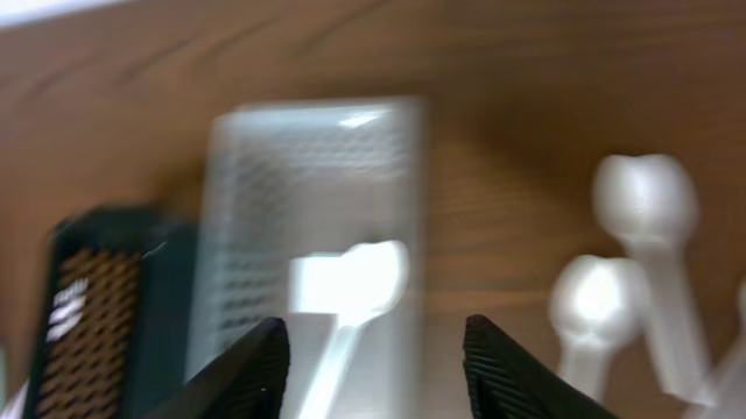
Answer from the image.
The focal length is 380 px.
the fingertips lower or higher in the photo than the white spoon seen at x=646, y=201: lower
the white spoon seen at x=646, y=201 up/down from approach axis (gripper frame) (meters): down: 0.04
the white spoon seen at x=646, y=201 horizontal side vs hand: right
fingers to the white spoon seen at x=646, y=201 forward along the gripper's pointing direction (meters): 0.18
